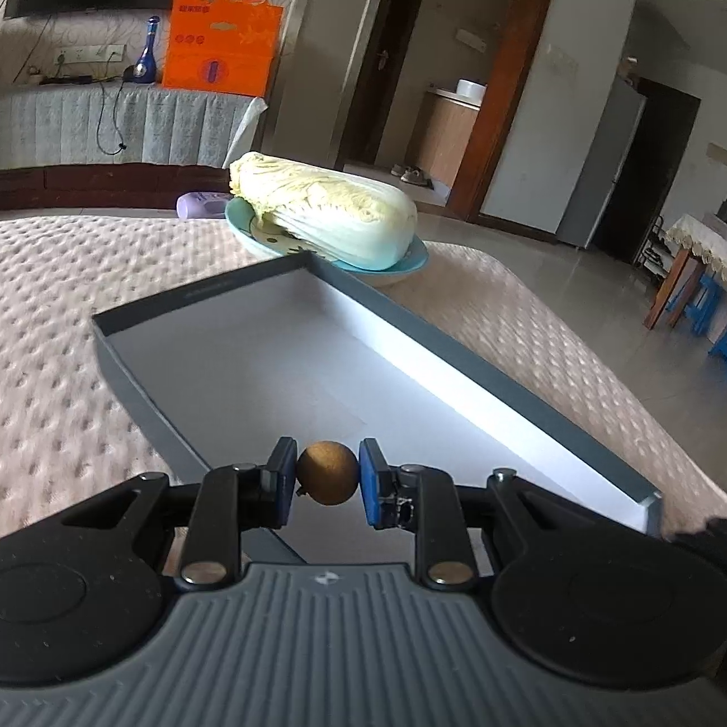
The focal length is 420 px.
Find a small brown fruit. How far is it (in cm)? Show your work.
Location: (327, 470)
Edge pixels: (327, 441), (327, 505)
Apparent size = 505 - 441 = 64 px
Real size ~ 2.1 cm
Distance from the camera = focal length * real size / apparent size = 420 * 2.1 / 64 = 13.8 cm
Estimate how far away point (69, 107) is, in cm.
115.1
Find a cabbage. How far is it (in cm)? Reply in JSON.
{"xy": [362, 220], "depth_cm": 35.4}
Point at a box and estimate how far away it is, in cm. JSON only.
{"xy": [222, 46], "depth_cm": 119.9}
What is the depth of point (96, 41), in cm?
128.6
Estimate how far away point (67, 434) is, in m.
0.185
